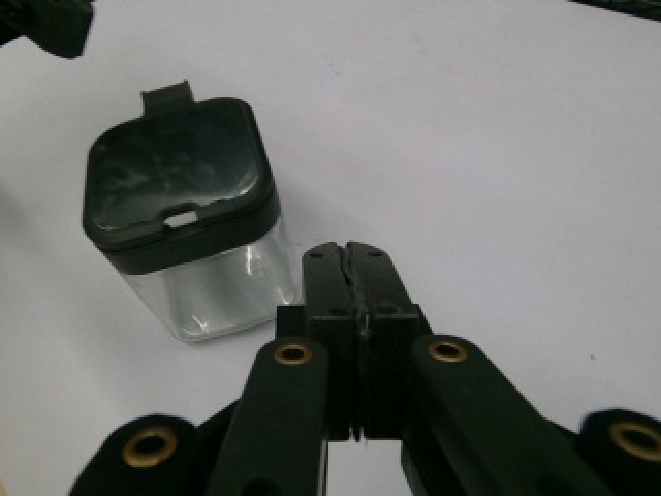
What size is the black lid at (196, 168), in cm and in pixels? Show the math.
Real size ≈ 7.1 cm
Endpoints: (85, 201), (263, 149)
Size in the image = √((263 - 85)² + (201 - 149)²) = 185 px
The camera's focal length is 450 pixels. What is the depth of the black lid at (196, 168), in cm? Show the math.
Distance = focal length · real size / size in the image = 450 · 7.1 / 185 = 17.3 cm
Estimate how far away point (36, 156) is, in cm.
33.5
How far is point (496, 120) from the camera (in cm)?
29.8
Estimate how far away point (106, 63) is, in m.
0.405
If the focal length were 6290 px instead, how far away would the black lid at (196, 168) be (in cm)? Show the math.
Distance = focal length · real size / size in the image = 6290 · 7.1 / 185 = 241.4 cm
